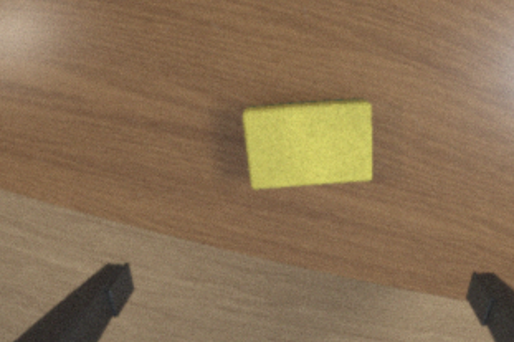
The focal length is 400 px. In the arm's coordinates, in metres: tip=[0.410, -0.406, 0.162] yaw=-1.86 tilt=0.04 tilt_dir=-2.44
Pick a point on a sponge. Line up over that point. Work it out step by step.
Sponge: pixel (308, 142)
Spot straight below the gripper: (295, 126)
Error right in the image: about 0.010 m
Error up in the image: about -0.014 m
Image right, in the arm's axes = (cos(yaw), sin(yaw)) = (cos(-1.86), sin(-1.86)) = (-0.285, -0.958)
Image up, in the arm's axes = (-sin(yaw), cos(yaw)) = (0.958, -0.285)
Move = error right * image right + error up * image up = 0.010 * (-0.285, -0.958) + (-0.014) * (0.958, -0.285) = (-0.016, -0.006) m
Goal = tip + move = (0.410, -0.406) + (-0.016, -0.006) = (0.394, -0.412) m
Distance to move = sqrt((-0.016)^2 + (-0.006)^2) = 0.017 m
Lined up to begin with (within 0.02 m)? 0.017 < 0.02, so yes
